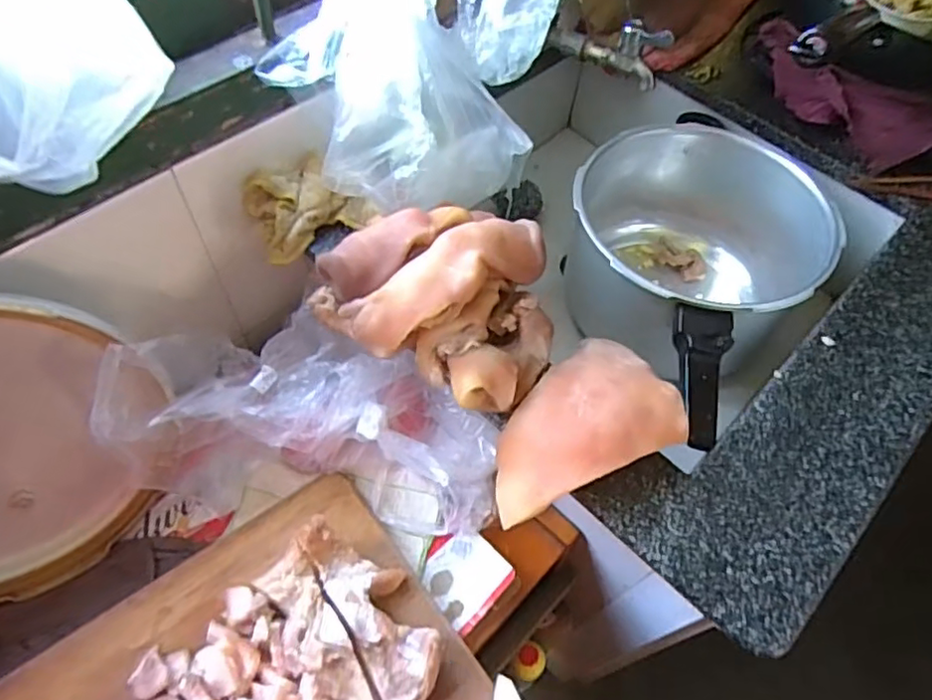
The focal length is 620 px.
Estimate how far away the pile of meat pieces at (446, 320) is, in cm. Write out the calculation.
Endpoints: (312, 309), (543, 310)
Actual size ≈ 19.0 cm
Apparent size = √((543 - 312)² + (310 - 309)²) = 231 px
Depth = focal length · actual size / apparent size = 620 · 19.0 / 231 = 51.0 cm
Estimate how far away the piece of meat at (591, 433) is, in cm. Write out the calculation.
Endpoints: (495, 484), (680, 393)
Actual size ≈ 16.4 cm
Apparent size = √((680 - 495)² + (484 - 393)²) = 206 px
Depth = focal length · actual size / apparent size = 620 · 16.4 / 206 = 49.4 cm
